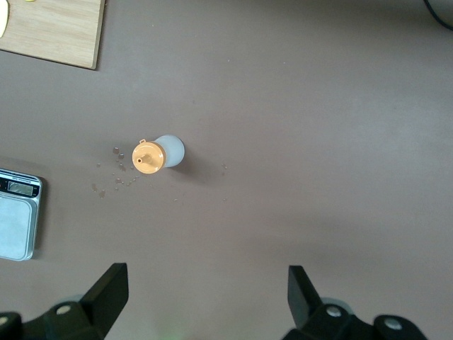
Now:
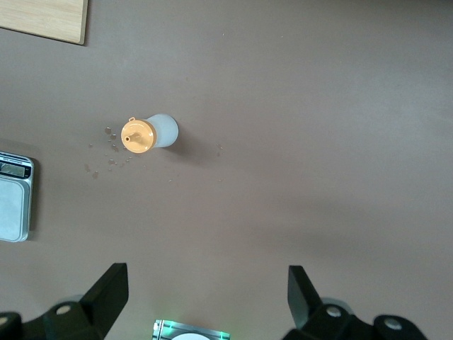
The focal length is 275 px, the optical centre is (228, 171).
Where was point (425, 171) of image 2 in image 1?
[423, 189]
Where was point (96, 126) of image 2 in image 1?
[105, 146]
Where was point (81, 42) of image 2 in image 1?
[93, 67]
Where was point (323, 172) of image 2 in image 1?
[325, 191]
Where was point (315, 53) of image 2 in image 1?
[315, 78]
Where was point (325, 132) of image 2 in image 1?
[327, 152]
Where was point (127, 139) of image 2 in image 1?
[139, 160]
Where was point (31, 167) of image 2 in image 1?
[39, 186]
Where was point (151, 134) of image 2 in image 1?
[161, 155]
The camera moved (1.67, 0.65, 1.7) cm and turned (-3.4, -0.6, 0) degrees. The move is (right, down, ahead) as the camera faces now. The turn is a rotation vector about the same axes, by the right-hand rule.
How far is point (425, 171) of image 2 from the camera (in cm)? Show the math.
Match in image 1: (423, 189)
Lens distortion: small
Without the rotation = (423, 189) rotated by (3.4, 0.6, 0) degrees = (427, 173)
Parallax in x = 427 − 425 = 2 px, too small to triangulate
Estimated depth ≈ 60.0 cm
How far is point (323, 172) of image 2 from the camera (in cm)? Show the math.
Match in image 1: (325, 191)
Lens distortion: small
Without the rotation = (325, 191) rotated by (3.4, 0.6, 0) degrees = (328, 175)
Parallax in x = 328 − 323 = 5 px, too small to triangulate
Estimated depth ≈ 60.6 cm
